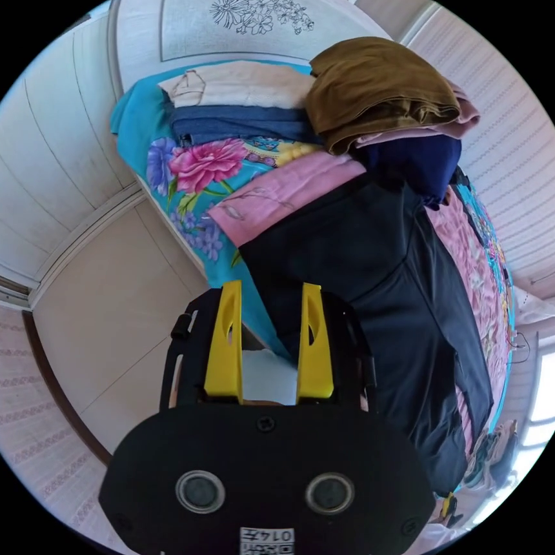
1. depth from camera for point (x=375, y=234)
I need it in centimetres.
23
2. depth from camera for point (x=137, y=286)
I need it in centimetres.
70
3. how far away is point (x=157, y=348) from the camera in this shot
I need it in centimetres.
66
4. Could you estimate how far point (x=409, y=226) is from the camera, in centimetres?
27
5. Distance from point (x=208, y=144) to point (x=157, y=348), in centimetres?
79
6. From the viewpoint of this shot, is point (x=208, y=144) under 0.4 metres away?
yes
